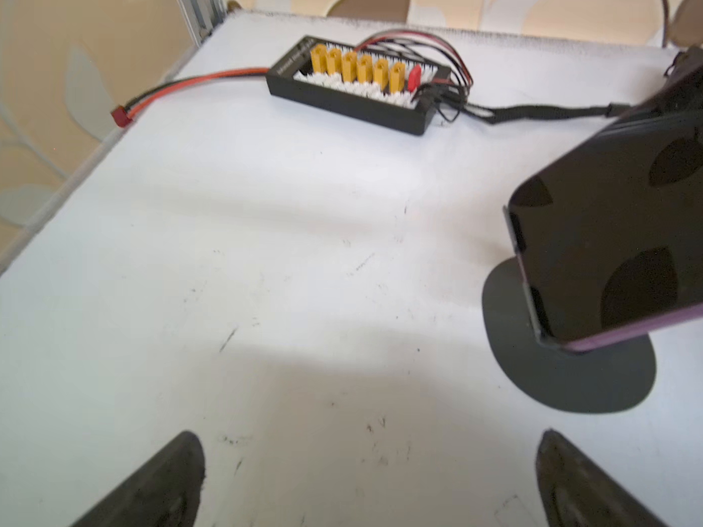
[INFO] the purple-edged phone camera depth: 9.7 centimeters
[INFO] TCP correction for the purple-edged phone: 9.4 centimeters right and 5.5 centimeters up
